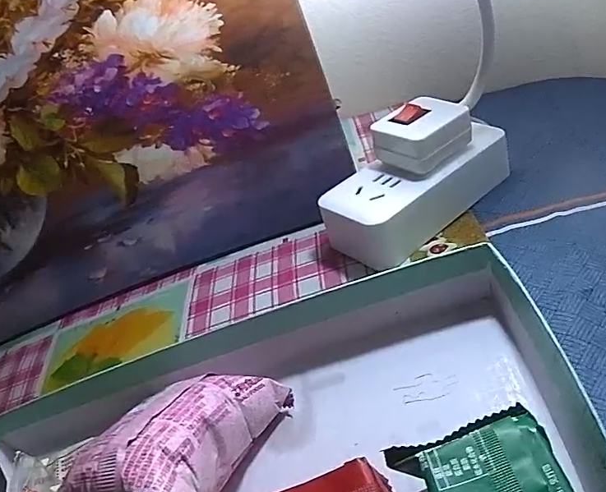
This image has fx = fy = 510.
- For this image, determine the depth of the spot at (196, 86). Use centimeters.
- Approx. 28.6 centimeters
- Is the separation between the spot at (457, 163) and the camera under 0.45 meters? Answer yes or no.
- Yes
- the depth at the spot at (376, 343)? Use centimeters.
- Approx. 21.9 centimeters
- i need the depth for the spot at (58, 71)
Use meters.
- Approx. 0.284 meters
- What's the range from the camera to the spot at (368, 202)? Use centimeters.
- Approx. 25.7 centimeters
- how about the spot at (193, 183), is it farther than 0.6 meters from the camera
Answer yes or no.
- No
